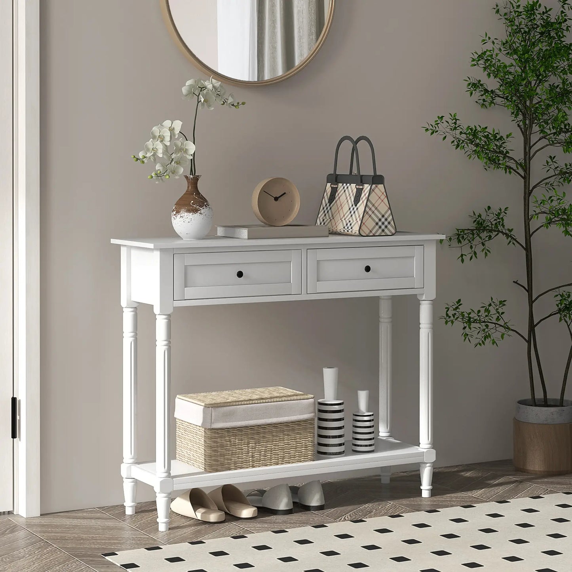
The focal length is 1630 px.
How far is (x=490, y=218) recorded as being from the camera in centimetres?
639

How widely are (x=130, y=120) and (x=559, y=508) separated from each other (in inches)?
74.4

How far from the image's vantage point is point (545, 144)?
6.56 meters

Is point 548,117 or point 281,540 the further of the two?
point 548,117

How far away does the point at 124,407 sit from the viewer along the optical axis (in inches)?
203

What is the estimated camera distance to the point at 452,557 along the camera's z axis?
4.49 metres

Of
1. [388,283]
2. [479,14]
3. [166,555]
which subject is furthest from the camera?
[479,14]

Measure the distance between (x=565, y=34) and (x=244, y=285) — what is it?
7.22 feet

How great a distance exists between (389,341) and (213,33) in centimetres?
127

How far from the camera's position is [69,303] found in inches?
206

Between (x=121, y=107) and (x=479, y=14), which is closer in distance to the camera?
(x=121, y=107)

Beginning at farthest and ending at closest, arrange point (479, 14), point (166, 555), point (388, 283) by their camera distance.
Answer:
1. point (479, 14)
2. point (388, 283)
3. point (166, 555)

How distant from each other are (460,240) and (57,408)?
1807 mm

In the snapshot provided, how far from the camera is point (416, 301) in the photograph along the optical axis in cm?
619

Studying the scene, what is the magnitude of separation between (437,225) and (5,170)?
185cm

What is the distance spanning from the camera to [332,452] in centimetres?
535

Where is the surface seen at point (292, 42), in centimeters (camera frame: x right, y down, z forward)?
(2, -85, 569)

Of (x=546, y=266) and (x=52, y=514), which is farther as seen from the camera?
(x=546, y=266)

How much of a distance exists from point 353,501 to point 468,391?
44.8 inches

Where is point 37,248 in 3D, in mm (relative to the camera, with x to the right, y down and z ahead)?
(-779, -117, 5103)

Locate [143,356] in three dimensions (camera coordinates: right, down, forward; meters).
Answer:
(-0.48, 0.23, 5.43)

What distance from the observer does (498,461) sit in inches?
257

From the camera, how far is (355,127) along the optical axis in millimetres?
5951
